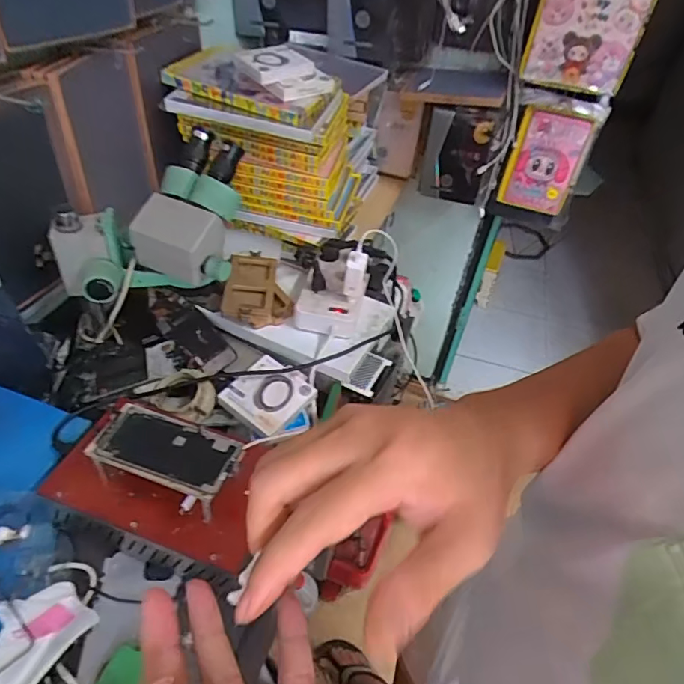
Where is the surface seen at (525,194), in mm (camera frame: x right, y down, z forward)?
(441, -355, 1233)

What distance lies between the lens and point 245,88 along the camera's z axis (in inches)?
36.11

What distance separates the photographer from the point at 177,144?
100.6 cm

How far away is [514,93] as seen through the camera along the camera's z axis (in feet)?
3.611

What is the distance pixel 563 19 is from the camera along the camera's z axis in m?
0.953

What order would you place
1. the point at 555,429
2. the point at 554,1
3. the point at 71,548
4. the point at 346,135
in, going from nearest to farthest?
the point at 555,429 → the point at 71,548 → the point at 554,1 → the point at 346,135

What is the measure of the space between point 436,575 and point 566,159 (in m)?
1.158

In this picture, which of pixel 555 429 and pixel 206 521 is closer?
pixel 555 429

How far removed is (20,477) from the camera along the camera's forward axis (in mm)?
639

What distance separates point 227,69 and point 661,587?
3.532 ft

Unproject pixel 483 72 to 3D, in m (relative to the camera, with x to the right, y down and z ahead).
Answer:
(0.339, -0.649, 1.236)

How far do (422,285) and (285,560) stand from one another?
4.659 feet

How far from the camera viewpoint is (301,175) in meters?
0.955

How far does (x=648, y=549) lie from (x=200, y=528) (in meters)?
0.477

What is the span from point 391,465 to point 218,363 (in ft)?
2.004

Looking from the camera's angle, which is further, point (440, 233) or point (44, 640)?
point (440, 233)

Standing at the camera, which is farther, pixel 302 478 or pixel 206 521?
pixel 206 521

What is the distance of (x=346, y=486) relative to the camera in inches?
9.17

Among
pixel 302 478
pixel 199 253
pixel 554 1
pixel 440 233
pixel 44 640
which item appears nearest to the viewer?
pixel 302 478

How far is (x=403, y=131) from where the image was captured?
50.89 inches

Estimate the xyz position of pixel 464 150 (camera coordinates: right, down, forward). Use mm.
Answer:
(286, -447, 1202)

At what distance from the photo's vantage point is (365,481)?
0.765ft

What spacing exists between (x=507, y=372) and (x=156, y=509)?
179.3 cm
